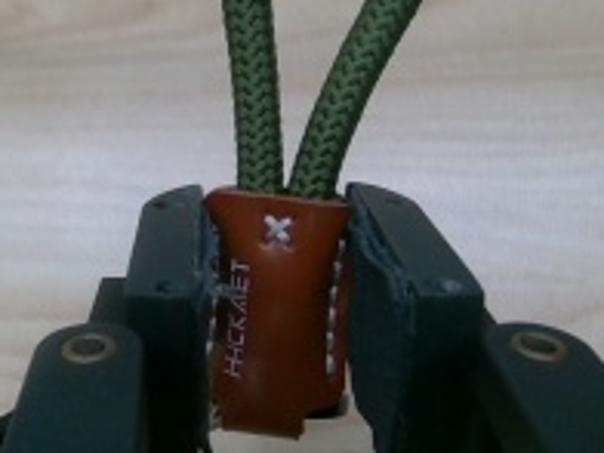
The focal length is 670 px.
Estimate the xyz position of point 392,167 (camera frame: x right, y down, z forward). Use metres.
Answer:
(0.028, -0.019, 0.215)

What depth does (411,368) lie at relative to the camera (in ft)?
0.258

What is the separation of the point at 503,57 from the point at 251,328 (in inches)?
6.31

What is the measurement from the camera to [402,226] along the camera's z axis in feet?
0.305

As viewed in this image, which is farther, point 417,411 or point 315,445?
point 315,445

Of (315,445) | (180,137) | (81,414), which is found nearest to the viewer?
(81,414)

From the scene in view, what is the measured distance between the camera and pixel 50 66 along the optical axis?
22.7 centimetres

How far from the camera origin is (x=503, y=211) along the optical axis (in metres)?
0.211

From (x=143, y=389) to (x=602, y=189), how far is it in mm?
182

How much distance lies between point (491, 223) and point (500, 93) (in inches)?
1.65

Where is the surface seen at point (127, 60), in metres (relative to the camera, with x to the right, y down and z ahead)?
(-0.061, -0.058, 0.226)

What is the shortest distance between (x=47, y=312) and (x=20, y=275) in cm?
1.6

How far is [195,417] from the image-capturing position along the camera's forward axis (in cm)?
7.9

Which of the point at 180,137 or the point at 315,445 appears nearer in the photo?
the point at 315,445

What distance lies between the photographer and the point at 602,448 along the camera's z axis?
0.061m

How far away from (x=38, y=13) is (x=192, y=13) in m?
0.058

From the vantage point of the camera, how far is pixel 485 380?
0.075 meters

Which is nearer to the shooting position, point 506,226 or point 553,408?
point 553,408

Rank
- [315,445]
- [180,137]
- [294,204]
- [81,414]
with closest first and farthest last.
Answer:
[81,414] < [294,204] < [315,445] < [180,137]

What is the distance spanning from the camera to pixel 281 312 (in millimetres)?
95

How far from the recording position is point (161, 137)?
22.0 cm

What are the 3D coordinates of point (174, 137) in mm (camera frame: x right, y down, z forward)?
(-43, -30, 220)

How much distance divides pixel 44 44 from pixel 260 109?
16.5cm
